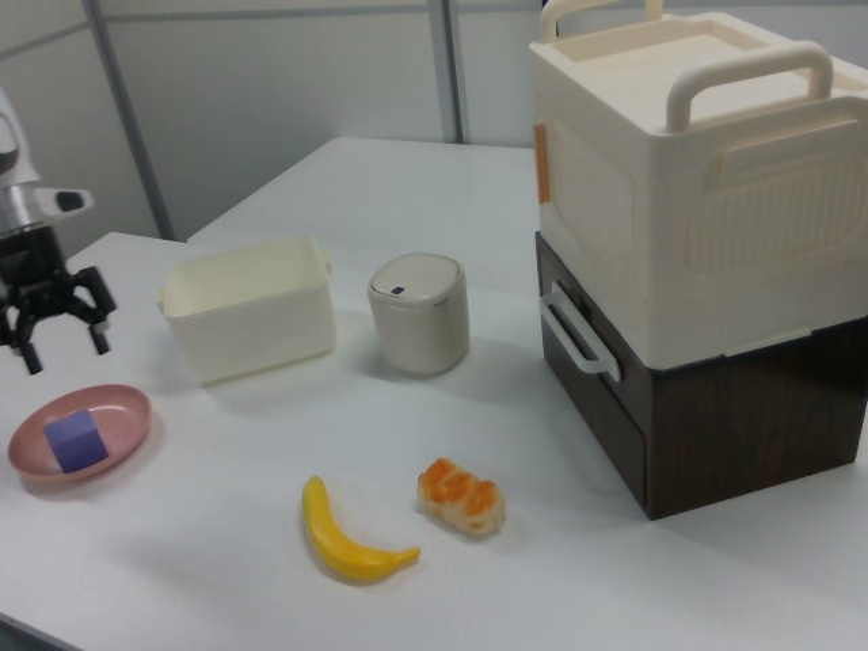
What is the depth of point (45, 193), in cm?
96.8
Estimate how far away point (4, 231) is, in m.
0.951
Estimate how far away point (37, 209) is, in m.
0.959
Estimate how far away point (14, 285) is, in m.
0.985
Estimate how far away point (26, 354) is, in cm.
100.4
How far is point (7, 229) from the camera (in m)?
0.951
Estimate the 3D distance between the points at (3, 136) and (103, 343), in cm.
25.9
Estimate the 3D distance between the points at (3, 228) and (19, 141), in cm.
10.4
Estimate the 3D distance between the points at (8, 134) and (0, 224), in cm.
10.3
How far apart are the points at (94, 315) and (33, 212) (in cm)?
13.6
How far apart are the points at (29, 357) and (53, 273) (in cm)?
11.2
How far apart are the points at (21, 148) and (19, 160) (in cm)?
1.6
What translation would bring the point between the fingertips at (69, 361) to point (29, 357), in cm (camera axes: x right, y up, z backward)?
-4.6, 0.5, 0.8
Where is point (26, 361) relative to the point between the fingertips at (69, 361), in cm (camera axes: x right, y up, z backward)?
-4.9, 0.0, 0.8
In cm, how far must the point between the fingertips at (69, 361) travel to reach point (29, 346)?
5.3
